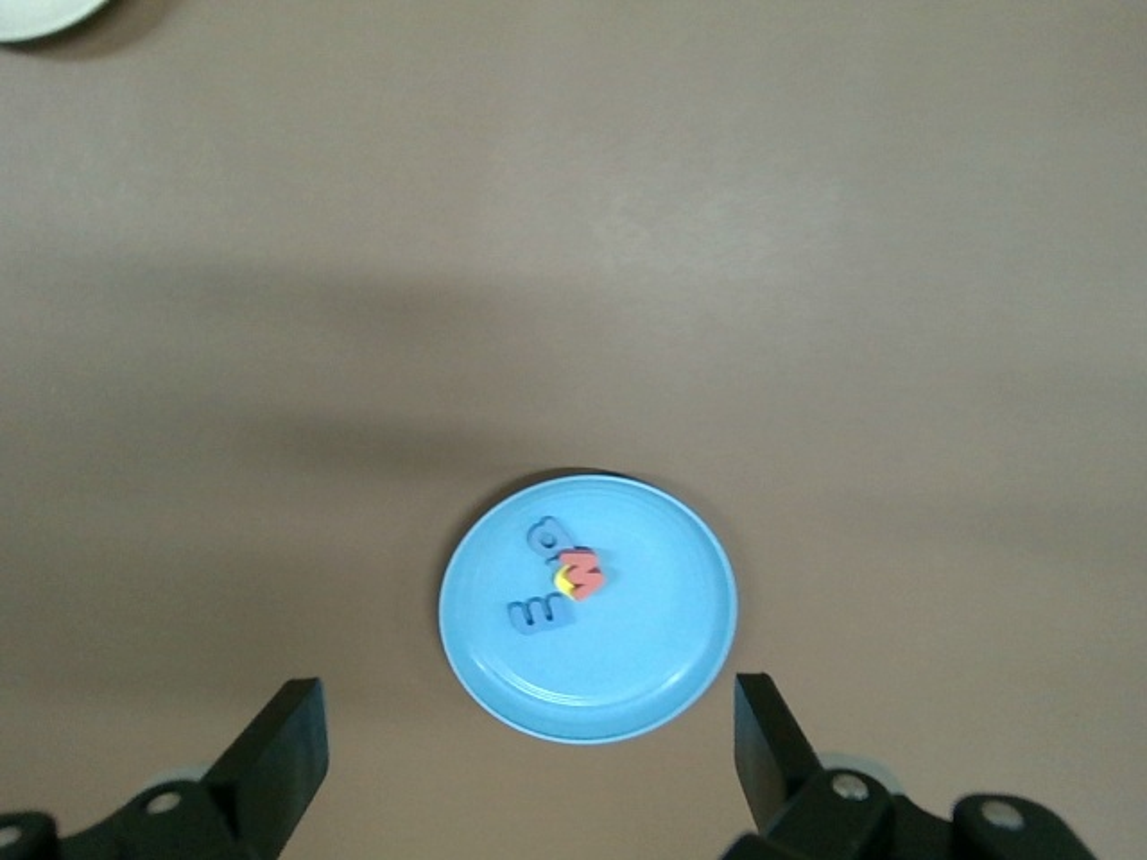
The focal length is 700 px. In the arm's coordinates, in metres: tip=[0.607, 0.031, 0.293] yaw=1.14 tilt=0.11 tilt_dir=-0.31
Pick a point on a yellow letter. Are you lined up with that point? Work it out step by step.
Yellow letter: pixel (563, 584)
Going straight down, the gripper lands at: (549, 421)
Offset right in the image ≈ 0.006 m
Offset up in the image ≈ -0.112 m
Image right, in the arm's axes = (cos(yaw), sin(yaw)) = (cos(1.14), sin(1.14)) = (0.418, 0.909)
Image up, in the arm's axes = (-sin(yaw), cos(yaw)) = (-0.909, 0.418)
Move = offset right · image right + offset up · image up = 0.006 · (0.418, 0.909) + (-0.112) · (-0.909, 0.418) = (0.104, -0.041) m
New position = tip + move = (0.607, 0.031) + (0.104, -0.041) = (0.711, -0.010) m
Distance to move = √(0.104² + (-0.041)²) = 0.112 m
Lined up (within 0.02 m)? 0.112 ≥ 0.02, so no
